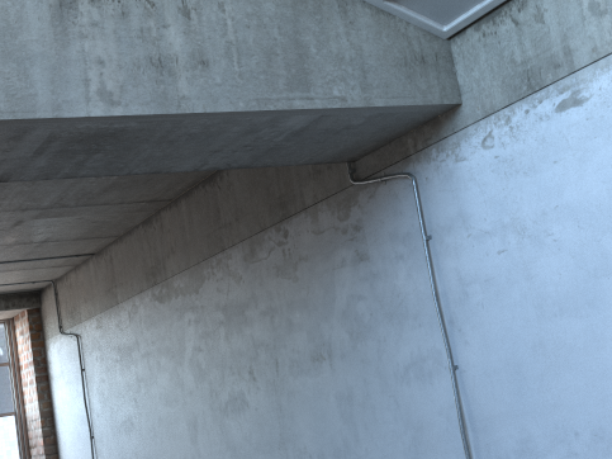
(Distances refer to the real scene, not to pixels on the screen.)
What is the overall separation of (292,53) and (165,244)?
430 cm

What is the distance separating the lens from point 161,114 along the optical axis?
198 inches

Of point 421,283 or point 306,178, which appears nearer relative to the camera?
point 421,283

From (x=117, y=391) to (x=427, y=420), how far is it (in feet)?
16.9

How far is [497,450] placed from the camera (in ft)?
19.0

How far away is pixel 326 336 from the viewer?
7.21m

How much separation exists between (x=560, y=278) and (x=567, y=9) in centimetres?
121

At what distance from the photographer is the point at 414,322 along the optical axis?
6342 mm

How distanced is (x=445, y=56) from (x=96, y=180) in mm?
3206

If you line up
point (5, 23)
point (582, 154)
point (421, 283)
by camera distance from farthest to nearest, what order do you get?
1. point (421, 283)
2. point (582, 154)
3. point (5, 23)

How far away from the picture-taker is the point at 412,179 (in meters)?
6.19

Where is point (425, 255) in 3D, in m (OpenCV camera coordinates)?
(0.63, 0.14, 6.15)

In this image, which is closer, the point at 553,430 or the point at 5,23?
the point at 5,23

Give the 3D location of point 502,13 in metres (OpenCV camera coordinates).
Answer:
(0.94, -1.04, 5.50)

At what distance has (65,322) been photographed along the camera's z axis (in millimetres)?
12153

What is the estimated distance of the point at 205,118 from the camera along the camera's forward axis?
522cm

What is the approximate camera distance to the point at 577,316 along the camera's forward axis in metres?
5.23

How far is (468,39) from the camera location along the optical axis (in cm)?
574

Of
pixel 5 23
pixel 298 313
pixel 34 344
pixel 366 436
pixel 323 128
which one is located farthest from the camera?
pixel 34 344

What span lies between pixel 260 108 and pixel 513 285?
1511 millimetres

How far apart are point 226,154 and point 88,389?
20.6ft

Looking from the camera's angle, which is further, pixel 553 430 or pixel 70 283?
pixel 70 283

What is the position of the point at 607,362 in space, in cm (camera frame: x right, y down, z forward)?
(130, 57, 509)
